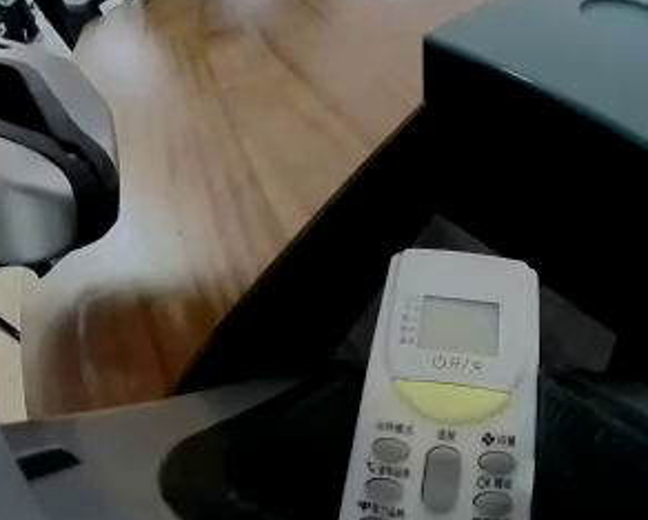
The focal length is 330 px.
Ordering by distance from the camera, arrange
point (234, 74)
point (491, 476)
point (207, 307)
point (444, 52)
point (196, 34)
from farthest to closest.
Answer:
1. point (196, 34)
2. point (234, 74)
3. point (207, 307)
4. point (444, 52)
5. point (491, 476)

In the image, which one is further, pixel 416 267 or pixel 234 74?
pixel 234 74

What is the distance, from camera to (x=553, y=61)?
0.085 meters

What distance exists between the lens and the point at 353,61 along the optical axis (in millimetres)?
217

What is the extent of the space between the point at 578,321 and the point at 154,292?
0.665ft

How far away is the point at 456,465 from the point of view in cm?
8.1

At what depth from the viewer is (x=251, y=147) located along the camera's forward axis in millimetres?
196

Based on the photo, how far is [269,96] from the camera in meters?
0.216

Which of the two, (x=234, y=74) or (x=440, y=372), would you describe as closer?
(x=440, y=372)

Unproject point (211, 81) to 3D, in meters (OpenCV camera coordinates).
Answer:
(-0.092, -0.130, 0.243)

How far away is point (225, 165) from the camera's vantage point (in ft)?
0.639

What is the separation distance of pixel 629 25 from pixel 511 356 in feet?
0.515

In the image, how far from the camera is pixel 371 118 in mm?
185

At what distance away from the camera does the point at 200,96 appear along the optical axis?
0.235 metres

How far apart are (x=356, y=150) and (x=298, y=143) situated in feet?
0.114

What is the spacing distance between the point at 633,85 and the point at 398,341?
0.120 m

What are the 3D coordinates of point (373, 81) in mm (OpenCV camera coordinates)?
(28, -117, 202)

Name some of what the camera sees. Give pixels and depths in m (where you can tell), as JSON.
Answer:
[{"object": "white remote control", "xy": [436, 456], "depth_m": 0.084}, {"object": "open black container", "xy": [320, 258]}]
